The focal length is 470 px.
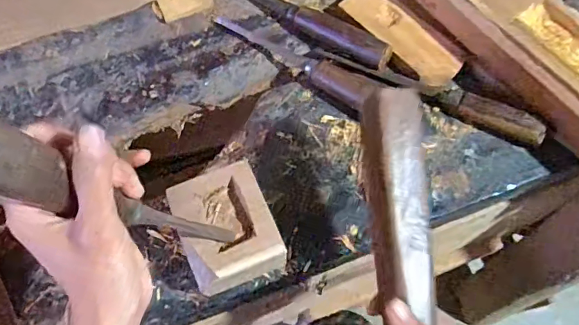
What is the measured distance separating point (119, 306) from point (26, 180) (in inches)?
3.52

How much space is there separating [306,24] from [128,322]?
400mm

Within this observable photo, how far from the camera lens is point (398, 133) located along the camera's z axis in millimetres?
395

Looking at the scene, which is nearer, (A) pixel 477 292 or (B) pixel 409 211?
(B) pixel 409 211

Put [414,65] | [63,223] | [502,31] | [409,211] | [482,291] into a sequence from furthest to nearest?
1. [482,291]
2. [414,65]
3. [502,31]
4. [409,211]
5. [63,223]

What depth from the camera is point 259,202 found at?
43.8 cm

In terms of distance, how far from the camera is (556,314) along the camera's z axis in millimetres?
1092

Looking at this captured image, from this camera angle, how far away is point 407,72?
1.818 feet

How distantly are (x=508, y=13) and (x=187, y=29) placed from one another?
0.367 m

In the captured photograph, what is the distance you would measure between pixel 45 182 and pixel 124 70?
34.9cm

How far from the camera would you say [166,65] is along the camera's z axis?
56.0cm

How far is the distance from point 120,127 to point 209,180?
0.163 metres

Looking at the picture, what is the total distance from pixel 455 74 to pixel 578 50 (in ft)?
0.381

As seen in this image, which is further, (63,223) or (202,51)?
(202,51)

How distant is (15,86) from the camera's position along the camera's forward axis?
546mm

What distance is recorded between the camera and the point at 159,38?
578mm

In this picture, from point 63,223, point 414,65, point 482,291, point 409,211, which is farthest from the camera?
point 482,291

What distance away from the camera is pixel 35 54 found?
562 millimetres

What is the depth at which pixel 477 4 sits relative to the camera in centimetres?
51.7

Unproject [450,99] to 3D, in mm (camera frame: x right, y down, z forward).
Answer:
(175, -71, 534)

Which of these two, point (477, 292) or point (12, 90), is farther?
point (477, 292)

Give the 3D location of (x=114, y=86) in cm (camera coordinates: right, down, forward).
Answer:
(-21.2, -9.2, 54.9)

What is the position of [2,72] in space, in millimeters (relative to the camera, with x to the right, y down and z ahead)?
(-357, -112, 552)
